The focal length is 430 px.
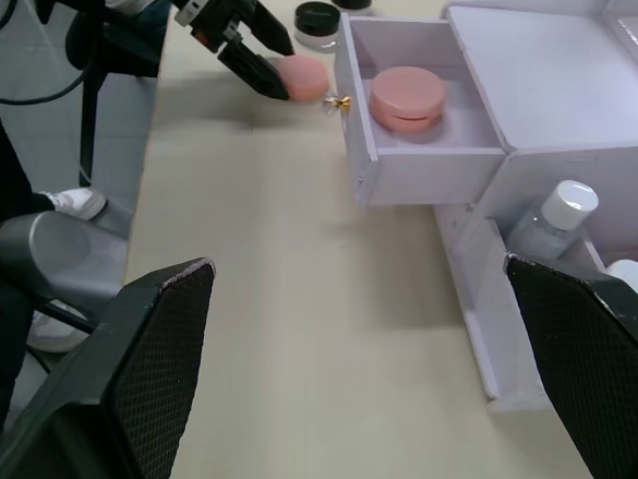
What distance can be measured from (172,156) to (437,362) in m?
0.295

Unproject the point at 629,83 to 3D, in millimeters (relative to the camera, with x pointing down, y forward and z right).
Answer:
(-109, 292, 218)

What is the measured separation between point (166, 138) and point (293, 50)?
16.7 cm

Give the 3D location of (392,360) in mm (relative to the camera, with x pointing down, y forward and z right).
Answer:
(88, 314, 53)

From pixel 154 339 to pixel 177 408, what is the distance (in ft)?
0.061

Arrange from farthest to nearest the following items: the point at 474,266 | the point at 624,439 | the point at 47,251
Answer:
the point at 47,251, the point at 474,266, the point at 624,439

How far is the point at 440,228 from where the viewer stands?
0.339 metres

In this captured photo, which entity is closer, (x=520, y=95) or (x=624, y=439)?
(x=624, y=439)

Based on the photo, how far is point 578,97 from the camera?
0.891 feet

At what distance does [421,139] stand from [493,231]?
78mm

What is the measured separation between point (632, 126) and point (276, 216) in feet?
0.865

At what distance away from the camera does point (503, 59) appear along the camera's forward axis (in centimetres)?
28.7

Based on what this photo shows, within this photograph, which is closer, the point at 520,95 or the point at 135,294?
the point at 135,294

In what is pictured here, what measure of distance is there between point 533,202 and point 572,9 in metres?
0.179

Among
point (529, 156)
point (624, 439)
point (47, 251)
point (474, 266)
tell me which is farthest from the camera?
point (47, 251)

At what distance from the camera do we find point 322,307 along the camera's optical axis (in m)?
0.332

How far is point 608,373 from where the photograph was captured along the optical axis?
0.068 meters

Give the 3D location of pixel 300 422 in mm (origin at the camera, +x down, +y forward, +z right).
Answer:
(122, 287, -12)

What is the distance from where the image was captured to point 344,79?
305 millimetres

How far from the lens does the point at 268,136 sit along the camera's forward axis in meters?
0.424

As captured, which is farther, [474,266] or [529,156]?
[474,266]

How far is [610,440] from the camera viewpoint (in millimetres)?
67

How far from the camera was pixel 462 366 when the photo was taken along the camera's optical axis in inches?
12.31
